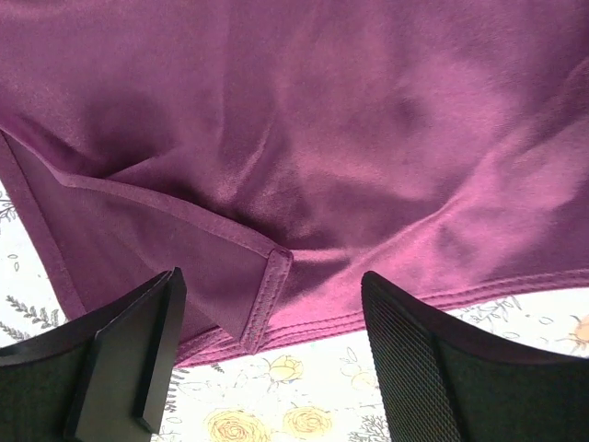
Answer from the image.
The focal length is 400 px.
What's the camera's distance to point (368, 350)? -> 0.191 m
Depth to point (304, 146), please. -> 0.149 m
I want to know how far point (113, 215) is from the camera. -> 0.153 m
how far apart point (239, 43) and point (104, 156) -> 0.070 m
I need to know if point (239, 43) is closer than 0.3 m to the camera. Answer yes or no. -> yes
